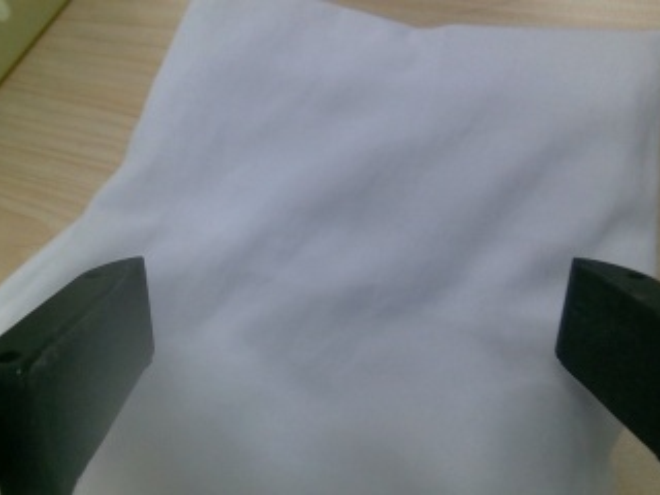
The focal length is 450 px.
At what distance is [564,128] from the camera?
130mm

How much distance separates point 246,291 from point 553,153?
9.5 centimetres

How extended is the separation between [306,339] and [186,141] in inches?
3.08

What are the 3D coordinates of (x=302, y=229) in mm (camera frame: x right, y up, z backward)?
(-8, 5, -132)

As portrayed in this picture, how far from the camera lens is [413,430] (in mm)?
108

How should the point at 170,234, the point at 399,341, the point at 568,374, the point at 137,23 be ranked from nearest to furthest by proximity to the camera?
the point at 568,374, the point at 399,341, the point at 170,234, the point at 137,23

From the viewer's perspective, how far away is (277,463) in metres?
0.108

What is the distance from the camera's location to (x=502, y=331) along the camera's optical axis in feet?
0.376

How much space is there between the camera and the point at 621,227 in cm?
12.2

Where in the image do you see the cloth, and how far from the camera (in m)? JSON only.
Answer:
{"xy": [372, 205], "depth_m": 0.132}

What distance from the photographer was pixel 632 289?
78mm

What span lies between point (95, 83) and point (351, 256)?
15.1cm

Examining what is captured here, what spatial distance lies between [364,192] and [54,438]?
0.098 metres

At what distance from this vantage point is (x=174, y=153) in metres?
0.147

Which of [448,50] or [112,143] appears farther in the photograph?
[112,143]

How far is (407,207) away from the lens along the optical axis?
0.130 meters

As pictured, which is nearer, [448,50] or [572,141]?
[572,141]

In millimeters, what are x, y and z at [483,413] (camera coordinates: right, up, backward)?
(36, -40, -108)
